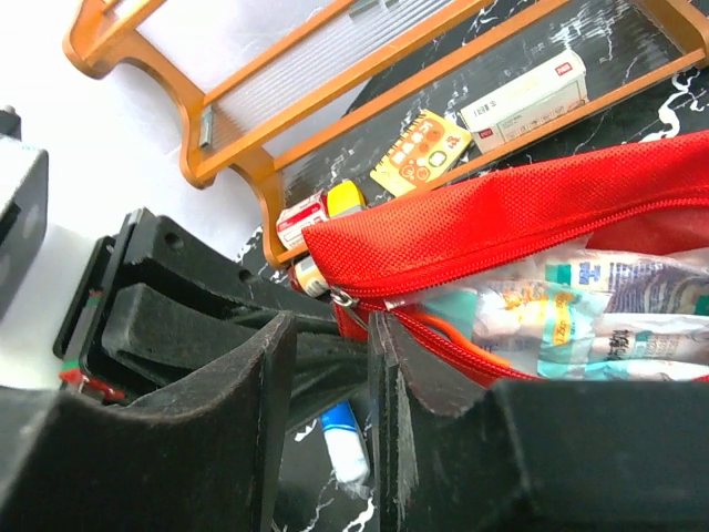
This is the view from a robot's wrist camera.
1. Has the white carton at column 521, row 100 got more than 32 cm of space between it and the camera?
Yep.
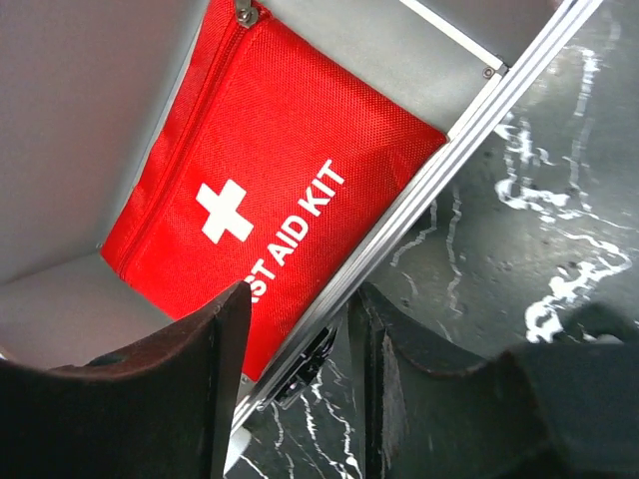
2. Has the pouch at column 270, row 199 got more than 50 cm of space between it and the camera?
Nope.
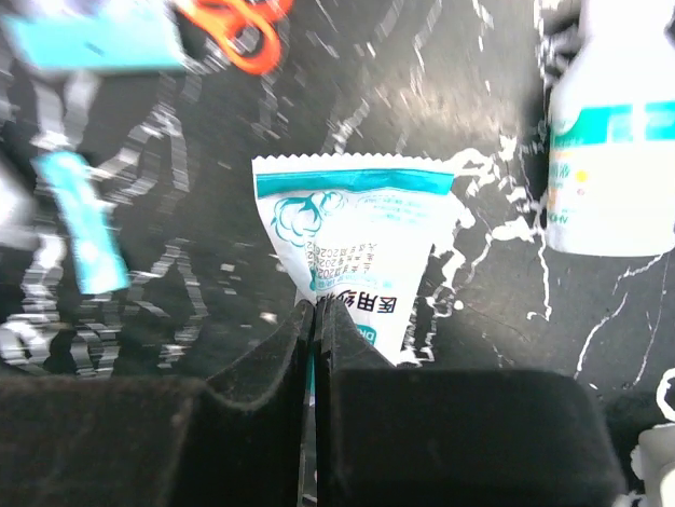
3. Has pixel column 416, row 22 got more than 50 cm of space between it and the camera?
Nope.
